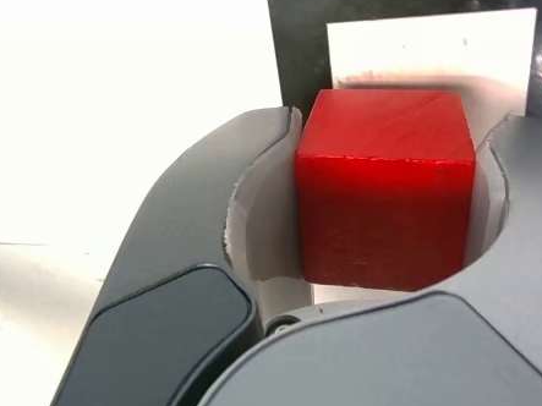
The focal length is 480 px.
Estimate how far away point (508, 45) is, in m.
0.144
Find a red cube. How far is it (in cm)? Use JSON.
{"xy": [384, 163], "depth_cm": 10.6}
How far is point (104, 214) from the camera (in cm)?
20.7
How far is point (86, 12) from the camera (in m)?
0.162
